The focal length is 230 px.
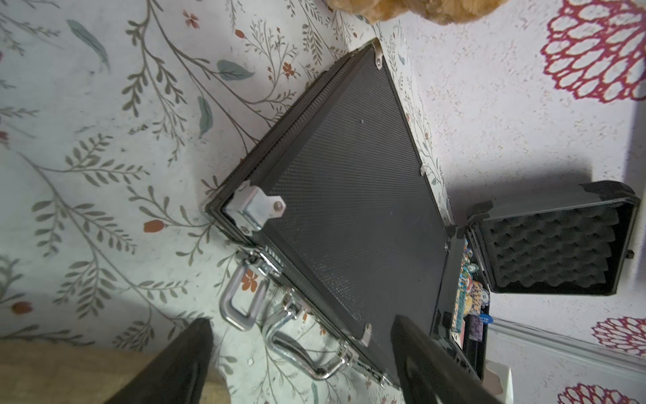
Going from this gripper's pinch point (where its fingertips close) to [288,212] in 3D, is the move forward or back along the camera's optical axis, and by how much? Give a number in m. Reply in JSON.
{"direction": "forward", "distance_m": 0.057}

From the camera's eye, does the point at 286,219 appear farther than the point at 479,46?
No

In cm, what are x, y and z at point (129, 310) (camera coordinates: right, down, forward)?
(-10.0, 5.8, 12.7)

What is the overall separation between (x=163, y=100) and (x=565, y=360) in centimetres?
113.3

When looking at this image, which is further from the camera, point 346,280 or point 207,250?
point 346,280

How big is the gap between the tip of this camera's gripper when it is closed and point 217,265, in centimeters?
9.1

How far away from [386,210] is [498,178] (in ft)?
1.359

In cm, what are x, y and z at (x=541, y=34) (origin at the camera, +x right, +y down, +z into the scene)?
(34.2, -22.7, 33.0)

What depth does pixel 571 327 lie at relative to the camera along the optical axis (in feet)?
2.166

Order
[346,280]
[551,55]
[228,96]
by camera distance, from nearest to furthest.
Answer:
[228,96] < [346,280] < [551,55]

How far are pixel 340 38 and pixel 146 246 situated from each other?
0.892 ft

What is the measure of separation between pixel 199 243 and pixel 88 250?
5.4cm

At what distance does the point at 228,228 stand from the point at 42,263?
0.275ft

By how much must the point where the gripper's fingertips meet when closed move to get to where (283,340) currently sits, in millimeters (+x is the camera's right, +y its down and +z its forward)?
(-20, 63, 100)

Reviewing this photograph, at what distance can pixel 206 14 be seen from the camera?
160mm

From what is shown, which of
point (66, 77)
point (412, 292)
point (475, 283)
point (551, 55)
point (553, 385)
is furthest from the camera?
point (553, 385)

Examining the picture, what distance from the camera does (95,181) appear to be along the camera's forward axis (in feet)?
0.391

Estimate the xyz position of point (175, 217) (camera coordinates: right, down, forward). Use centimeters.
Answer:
(-8.3, 1.0, 14.3)

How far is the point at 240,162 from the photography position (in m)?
0.173

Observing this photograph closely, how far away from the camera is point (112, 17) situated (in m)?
0.125

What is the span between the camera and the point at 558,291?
0.536 meters

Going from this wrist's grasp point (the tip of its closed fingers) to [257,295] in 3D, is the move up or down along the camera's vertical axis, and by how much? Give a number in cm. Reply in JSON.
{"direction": "down", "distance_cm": 2.0}

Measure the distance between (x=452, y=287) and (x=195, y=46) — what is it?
1.569 ft

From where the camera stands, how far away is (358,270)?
209mm

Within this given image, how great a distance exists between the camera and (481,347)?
21.52 inches

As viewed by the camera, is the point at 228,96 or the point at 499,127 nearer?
the point at 228,96

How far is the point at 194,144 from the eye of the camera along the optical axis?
0.152 m
